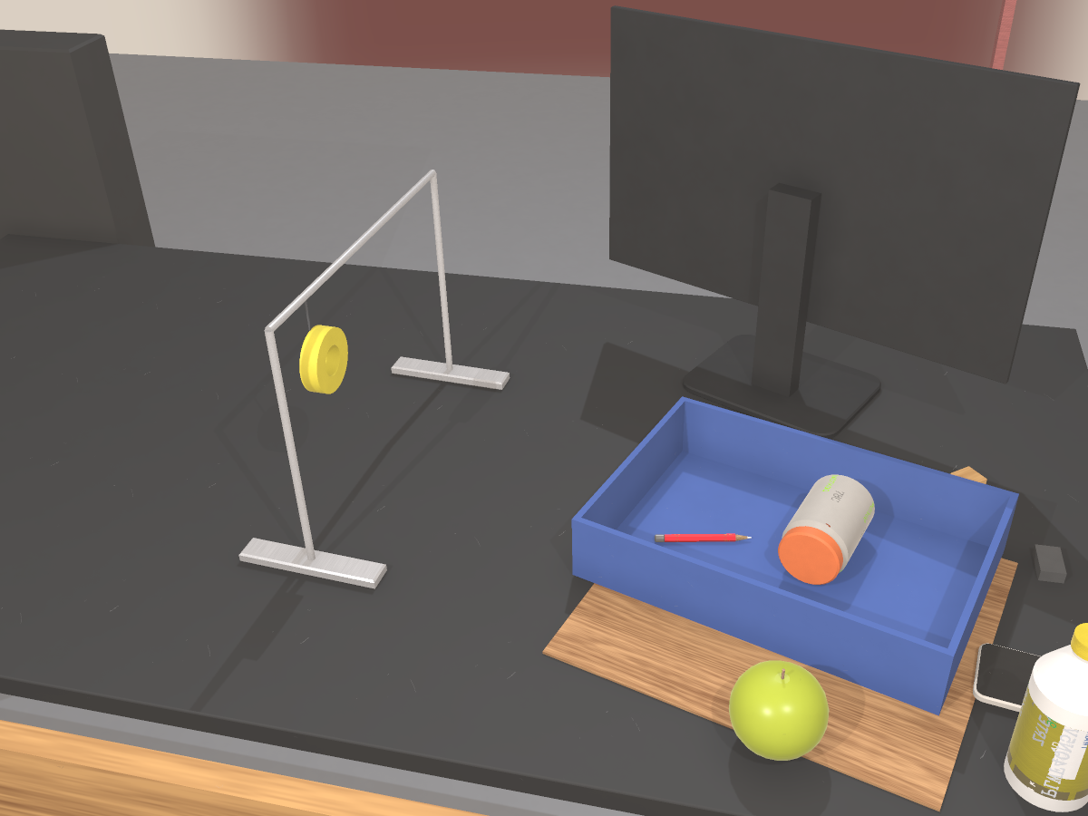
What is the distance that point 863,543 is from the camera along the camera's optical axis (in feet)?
3.920

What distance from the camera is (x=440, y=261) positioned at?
1410 mm

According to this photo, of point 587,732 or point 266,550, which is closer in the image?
point 587,732

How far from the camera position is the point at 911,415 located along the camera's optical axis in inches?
55.25

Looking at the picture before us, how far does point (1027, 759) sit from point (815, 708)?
17.4 cm

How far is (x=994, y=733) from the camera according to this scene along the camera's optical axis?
3.238 ft

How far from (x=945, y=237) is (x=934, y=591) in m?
0.388

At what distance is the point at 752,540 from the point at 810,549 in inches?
3.83

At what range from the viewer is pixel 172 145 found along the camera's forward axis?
15.947 feet

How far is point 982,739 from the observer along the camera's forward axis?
982 millimetres

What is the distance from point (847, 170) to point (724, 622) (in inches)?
21.09

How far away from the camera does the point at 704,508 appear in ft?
4.107

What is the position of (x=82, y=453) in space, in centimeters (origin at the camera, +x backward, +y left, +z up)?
(-138.3, 57.2, -5.7)

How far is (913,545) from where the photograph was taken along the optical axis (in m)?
1.190

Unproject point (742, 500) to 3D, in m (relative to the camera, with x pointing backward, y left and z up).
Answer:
(-1.261, -0.224, -0.105)

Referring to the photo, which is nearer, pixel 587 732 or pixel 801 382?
pixel 587 732

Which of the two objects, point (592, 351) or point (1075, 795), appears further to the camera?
point (592, 351)

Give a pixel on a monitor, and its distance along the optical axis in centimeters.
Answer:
(830, 200), 129.3 centimeters
